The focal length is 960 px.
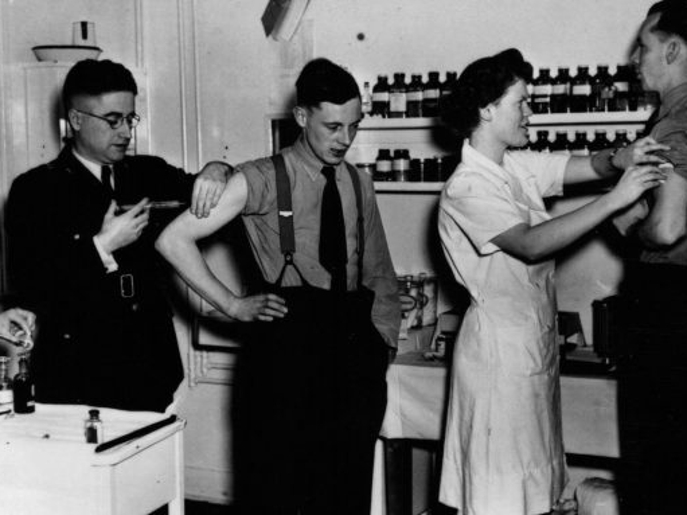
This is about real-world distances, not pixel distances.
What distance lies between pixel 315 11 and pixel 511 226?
2327mm

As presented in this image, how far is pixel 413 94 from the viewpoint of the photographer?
457cm

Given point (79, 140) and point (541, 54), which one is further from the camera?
point (541, 54)

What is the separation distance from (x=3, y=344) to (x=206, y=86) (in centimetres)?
175

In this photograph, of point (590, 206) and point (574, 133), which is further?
point (574, 133)

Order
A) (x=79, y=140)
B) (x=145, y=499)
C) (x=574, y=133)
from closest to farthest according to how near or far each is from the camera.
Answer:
(x=145, y=499), (x=79, y=140), (x=574, y=133)

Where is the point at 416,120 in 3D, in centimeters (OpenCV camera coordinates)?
(34, -64, 447)

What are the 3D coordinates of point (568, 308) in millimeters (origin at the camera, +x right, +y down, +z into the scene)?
(1070, 244, 4569)

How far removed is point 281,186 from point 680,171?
1.32 meters

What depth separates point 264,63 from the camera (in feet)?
16.7

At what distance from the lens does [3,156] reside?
449 centimetres

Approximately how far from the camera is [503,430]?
315cm

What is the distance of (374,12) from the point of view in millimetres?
4849

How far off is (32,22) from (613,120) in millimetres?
2768

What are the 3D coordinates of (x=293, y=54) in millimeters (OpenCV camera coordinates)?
(-261, -1066, 5021)

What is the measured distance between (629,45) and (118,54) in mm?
2673

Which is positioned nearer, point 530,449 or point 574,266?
point 530,449

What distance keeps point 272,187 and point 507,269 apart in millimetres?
870

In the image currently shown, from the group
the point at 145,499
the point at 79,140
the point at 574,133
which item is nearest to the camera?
the point at 145,499

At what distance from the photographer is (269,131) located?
16.6ft

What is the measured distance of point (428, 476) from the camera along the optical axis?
4508 mm

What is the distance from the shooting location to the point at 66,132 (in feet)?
14.4

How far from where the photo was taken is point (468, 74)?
3.24 meters
